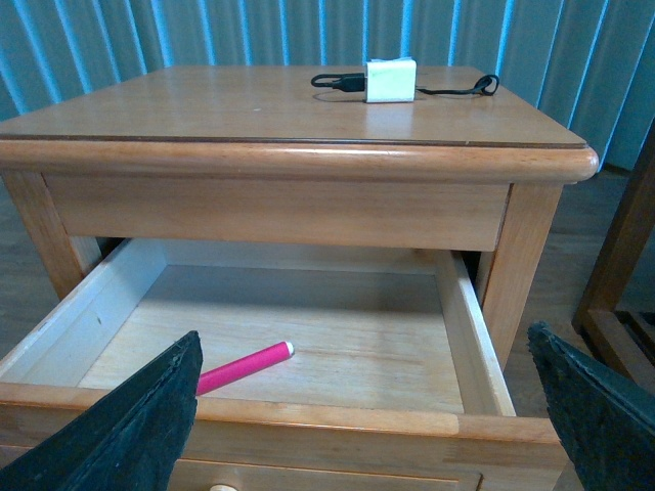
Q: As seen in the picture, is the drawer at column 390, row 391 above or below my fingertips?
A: below
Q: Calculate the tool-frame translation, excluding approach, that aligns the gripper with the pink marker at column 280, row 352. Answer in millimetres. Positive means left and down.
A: [+53, +207]
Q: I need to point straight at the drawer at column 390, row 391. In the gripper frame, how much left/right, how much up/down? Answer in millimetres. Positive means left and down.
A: [-47, +219]
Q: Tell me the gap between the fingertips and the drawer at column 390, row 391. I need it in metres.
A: 0.284
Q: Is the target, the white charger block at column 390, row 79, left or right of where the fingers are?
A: right
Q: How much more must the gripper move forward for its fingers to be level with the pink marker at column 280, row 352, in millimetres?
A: 209
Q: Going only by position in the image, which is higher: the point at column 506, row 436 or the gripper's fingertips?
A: the gripper's fingertips
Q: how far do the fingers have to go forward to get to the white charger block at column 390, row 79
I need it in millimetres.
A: 339
